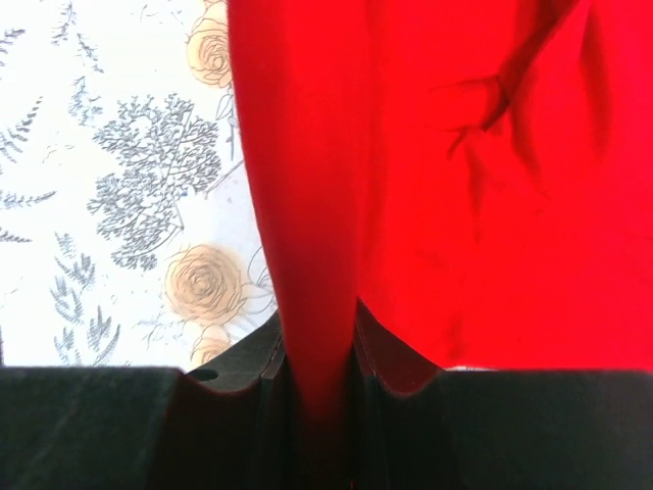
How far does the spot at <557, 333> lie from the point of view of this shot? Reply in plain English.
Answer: I'd estimate 19.3 cm.
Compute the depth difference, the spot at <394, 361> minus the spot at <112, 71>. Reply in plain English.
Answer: -9.5 cm.
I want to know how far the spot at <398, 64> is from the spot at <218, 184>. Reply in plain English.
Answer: Looks like 9.4 cm.
